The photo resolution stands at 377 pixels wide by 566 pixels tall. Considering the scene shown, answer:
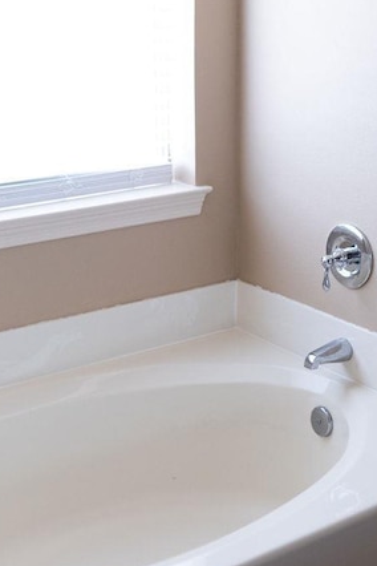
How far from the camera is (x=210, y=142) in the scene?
267cm

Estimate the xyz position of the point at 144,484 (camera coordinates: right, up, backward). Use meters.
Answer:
(-0.11, -0.50, -2.49)

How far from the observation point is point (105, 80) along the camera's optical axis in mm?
2497

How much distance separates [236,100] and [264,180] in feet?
0.79

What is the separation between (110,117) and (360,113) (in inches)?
25.7

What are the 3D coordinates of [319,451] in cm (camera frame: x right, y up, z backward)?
(32, -41, -241)

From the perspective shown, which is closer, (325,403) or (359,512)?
(359,512)

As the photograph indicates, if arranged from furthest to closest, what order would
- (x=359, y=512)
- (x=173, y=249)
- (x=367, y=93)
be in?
(x=173, y=249), (x=367, y=93), (x=359, y=512)

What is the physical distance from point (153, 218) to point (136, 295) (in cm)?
21

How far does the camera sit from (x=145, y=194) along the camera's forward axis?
2.58 meters

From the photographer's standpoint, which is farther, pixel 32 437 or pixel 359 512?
pixel 32 437

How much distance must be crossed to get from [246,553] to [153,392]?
2.64 feet

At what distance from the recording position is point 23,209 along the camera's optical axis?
240 cm

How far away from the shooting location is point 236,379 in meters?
2.53

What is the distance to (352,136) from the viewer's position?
91.9 inches

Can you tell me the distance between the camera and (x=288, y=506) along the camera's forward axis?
6.21 ft

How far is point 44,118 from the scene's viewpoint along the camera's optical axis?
241 centimetres

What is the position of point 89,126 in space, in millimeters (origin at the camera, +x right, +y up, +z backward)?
(-254, 401, -2492)

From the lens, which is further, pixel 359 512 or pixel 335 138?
pixel 335 138

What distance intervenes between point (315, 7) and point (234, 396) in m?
1.00

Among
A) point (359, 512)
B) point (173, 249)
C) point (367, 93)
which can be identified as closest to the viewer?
point (359, 512)

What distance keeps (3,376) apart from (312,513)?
36.2 inches

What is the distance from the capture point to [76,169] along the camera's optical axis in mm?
2503
